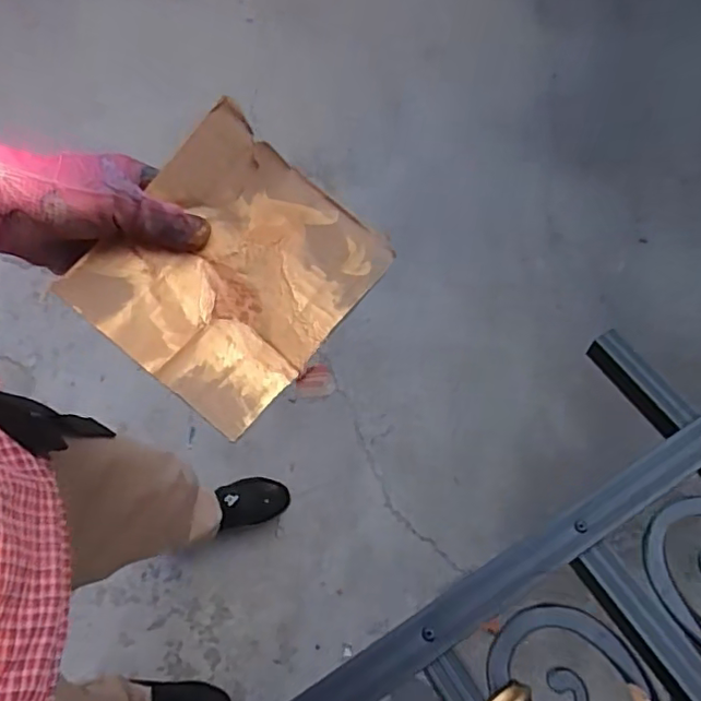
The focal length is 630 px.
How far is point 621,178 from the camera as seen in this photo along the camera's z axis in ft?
5.107

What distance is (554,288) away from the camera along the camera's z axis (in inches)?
55.95

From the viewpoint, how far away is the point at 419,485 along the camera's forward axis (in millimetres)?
1210

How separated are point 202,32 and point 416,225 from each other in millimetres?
982

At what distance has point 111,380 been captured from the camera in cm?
131.7

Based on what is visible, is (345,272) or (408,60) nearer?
(345,272)

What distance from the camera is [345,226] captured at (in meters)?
0.391

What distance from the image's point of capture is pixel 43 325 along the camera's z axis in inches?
53.73

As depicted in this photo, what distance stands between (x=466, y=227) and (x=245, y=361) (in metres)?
1.217

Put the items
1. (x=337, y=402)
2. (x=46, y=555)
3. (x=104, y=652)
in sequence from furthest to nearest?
(x=337, y=402)
(x=104, y=652)
(x=46, y=555)

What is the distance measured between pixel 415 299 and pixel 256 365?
1057 millimetres

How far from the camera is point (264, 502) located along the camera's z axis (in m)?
1.120

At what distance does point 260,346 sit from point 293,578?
2.806 feet

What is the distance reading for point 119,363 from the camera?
1.347m

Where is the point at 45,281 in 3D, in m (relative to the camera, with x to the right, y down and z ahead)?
(-0.687, -0.156, 1.416)

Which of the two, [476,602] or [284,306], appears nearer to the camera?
[284,306]

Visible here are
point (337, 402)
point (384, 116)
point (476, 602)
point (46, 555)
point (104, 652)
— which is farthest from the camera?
point (384, 116)

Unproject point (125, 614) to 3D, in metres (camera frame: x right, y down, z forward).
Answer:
(-0.393, 0.460, 1.098)

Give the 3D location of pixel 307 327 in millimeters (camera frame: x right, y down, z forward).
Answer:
(-26, -14, 379)

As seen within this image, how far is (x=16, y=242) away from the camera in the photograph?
0.340 m

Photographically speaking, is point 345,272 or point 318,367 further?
point 318,367

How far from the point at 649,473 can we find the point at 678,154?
1.380 m

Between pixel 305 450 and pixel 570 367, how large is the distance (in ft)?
1.932
